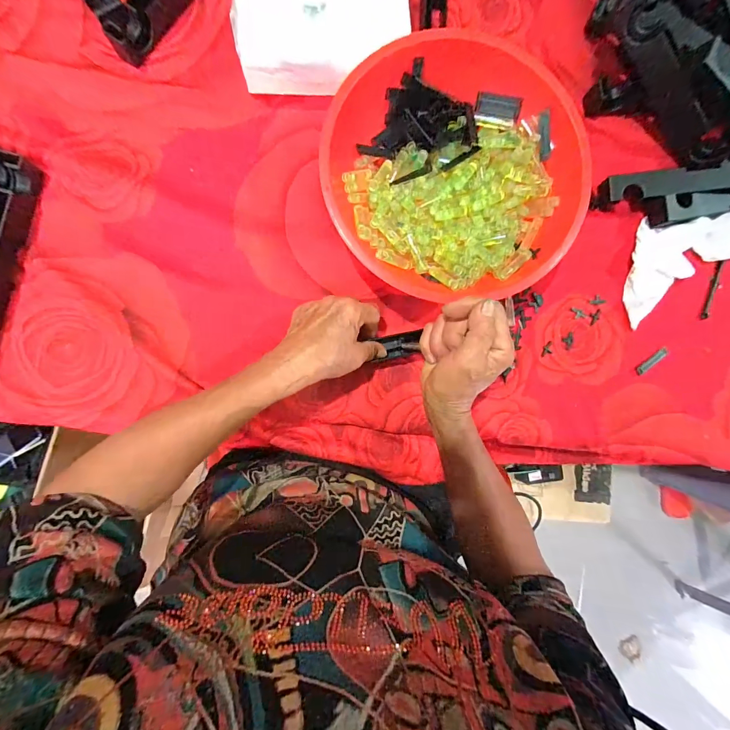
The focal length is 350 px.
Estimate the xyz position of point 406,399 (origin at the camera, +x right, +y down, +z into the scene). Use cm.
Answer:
(4.5, 3.8, 38.1)

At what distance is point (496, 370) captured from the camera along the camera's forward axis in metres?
0.293

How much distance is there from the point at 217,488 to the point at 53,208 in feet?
1.076

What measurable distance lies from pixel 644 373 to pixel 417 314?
27.8 centimetres

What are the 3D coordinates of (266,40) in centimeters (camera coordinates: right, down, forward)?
(-9.2, -30.4, 32.6)

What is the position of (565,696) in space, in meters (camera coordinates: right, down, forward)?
(0.113, 0.187, 0.196)

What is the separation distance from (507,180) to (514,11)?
23.6 cm

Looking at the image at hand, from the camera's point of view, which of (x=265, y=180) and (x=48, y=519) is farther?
(x=265, y=180)

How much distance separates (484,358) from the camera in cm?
28.0

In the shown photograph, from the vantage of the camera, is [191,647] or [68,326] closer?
[191,647]

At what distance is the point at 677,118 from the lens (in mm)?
382

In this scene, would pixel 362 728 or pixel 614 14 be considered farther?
pixel 614 14

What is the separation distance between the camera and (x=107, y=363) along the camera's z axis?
35.0 centimetres

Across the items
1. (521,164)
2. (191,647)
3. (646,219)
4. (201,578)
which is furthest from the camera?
(646,219)

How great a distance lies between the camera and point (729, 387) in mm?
419

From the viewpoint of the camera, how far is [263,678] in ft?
0.561

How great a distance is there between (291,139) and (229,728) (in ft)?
1.490

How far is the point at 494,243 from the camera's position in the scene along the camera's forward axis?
1.157 feet

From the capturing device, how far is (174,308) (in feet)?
1.154

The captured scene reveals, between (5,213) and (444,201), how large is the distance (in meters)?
0.425

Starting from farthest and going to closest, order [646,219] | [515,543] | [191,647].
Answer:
[646,219] → [515,543] → [191,647]

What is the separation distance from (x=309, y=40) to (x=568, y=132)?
10.22 inches

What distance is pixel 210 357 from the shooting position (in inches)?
14.36
